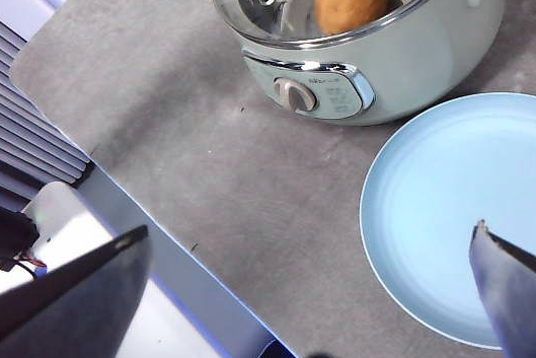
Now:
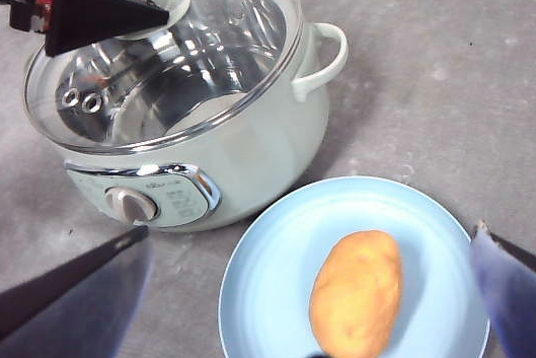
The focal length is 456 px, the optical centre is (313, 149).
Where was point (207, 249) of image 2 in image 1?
[355, 144]
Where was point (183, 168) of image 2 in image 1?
[343, 68]
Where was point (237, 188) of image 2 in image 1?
[391, 91]
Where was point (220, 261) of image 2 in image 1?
[366, 157]
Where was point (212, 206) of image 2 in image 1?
[365, 106]
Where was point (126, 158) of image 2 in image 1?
[293, 53]
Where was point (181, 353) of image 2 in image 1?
[325, 228]
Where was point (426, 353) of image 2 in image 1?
out of view
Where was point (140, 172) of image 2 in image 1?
[304, 67]
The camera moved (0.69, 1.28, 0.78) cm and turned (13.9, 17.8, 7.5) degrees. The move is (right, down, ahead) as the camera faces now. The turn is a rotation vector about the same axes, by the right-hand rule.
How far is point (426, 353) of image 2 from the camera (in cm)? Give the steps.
Same point in image 1: out of view, so can't triangulate
Estimated depth ≈ 32.7 cm
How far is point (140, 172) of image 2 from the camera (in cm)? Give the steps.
Same point in image 1: (304, 67)
Lens distortion: small
Corrected for the turn = (304, 67) rotated by (-13.9, -17.8, -7.5) degrees = (154, 189)
Shift in y = 189 - 172 = 17 px
Pixels from centre = 189 - 149 = 40 px
Depth = (focal length × move down - pixels from centre × move ahead) / shift = (456 × 1.28 - 40 × 0.78) / 17 = (583.68 - 31.2) / 17 = 552.48 / 17 = 32.5 cm
